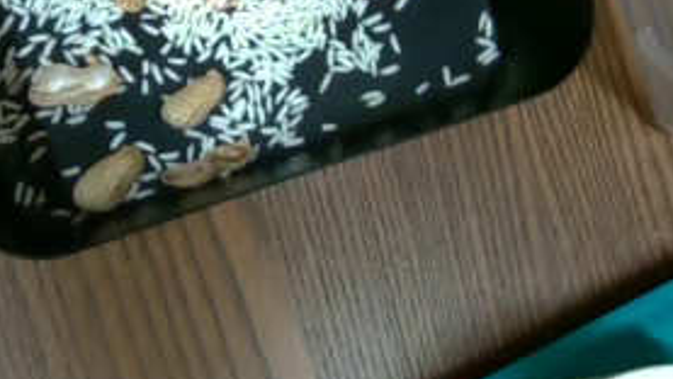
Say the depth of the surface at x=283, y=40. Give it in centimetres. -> 25.7
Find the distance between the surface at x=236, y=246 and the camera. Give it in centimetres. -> 25.4
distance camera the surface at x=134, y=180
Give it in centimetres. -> 24.3
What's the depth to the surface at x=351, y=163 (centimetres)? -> 26.3
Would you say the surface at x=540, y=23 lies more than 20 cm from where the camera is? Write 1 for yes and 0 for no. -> 1
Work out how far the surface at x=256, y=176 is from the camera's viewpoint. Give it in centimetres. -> 25.2
